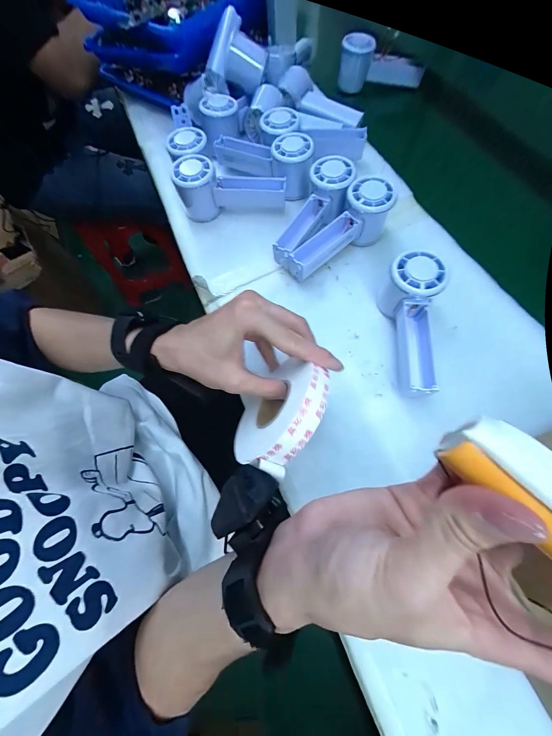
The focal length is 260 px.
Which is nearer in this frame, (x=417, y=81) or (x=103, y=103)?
(x=417, y=81)

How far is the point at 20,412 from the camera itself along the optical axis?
236 mm

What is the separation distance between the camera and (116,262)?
1.425 meters

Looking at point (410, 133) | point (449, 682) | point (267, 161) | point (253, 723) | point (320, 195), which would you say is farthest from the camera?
point (253, 723)

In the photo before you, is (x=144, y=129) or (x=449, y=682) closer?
(x=449, y=682)

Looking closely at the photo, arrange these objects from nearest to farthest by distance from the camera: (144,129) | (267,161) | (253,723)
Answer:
(267,161) → (144,129) → (253,723)

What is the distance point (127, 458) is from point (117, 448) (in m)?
0.021

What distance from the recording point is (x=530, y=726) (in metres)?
0.193

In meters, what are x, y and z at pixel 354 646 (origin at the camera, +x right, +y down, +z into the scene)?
(0.065, 0.231, 0.216)

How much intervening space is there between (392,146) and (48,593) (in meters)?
1.022

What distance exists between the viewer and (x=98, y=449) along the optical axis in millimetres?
309

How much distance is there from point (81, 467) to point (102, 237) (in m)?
1.429

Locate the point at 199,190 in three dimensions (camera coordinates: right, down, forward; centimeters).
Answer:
(-10.5, -24.2, 35.6)

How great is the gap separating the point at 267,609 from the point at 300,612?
0.070 feet

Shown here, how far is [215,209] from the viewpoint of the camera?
0.390 m

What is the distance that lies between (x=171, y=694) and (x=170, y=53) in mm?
771

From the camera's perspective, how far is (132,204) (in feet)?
2.560

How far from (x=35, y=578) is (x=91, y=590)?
37 millimetres

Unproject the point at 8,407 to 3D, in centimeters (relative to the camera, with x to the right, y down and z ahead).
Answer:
(-23.4, 3.4, 22.8)

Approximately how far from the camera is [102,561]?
0.211m

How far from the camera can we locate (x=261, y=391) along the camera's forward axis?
218mm

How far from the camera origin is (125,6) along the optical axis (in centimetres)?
43.1

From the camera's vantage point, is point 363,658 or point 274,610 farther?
point 363,658
